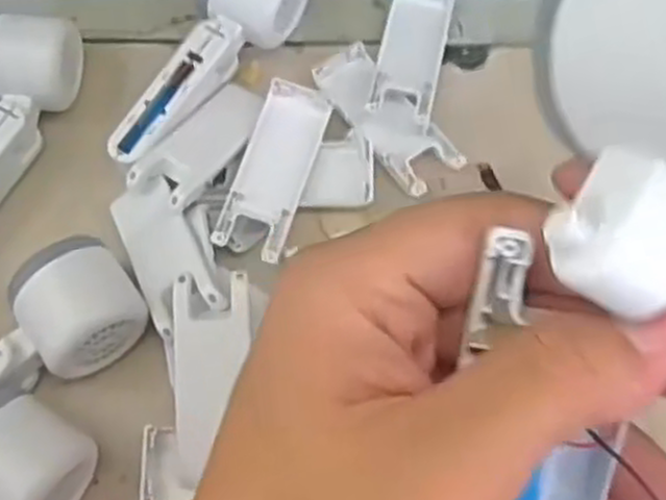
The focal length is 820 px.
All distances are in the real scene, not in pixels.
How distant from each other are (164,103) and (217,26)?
0.189 feet

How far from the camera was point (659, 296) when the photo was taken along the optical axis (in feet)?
0.535

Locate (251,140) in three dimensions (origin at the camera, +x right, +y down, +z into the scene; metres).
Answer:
(-0.048, -0.065, 0.470)

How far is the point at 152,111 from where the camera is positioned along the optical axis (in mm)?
465

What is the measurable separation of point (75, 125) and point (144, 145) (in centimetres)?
7.2

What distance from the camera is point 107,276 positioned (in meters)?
0.427

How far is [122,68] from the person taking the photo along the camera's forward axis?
1.697ft

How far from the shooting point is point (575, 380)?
0.536ft

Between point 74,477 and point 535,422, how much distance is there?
28.2cm

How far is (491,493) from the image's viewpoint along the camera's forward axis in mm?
156

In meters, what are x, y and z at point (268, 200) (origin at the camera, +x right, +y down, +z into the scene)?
(-0.037, -0.029, 0.463)

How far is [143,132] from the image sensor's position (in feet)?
1.509

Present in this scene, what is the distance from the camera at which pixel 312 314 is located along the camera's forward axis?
180 millimetres

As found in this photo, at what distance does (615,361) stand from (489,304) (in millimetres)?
30

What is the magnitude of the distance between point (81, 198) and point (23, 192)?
1.37 inches

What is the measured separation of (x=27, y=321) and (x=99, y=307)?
0.122 ft

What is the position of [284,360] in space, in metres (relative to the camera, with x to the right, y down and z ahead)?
(-0.011, 0.023, 0.182)

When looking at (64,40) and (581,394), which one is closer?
(581,394)

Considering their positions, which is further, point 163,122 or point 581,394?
point 163,122

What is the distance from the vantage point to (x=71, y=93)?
0.487m
